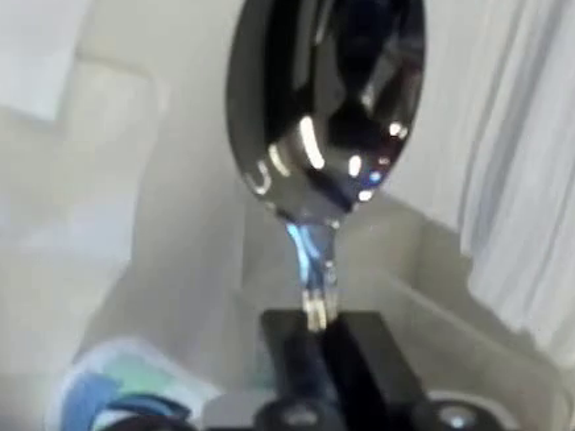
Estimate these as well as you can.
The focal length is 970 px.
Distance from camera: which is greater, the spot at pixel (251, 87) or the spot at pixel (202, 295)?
the spot at pixel (202, 295)

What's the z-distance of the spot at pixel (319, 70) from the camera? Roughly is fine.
17cm

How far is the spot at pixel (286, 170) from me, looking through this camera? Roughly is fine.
17cm

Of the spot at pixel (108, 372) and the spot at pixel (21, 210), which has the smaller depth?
the spot at pixel (21, 210)

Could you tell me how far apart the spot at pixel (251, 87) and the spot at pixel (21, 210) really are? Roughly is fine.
18cm

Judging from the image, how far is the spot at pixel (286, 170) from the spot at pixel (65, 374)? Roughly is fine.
24cm

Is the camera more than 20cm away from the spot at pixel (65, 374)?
yep

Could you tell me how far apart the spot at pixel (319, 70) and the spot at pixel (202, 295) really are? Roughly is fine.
27cm

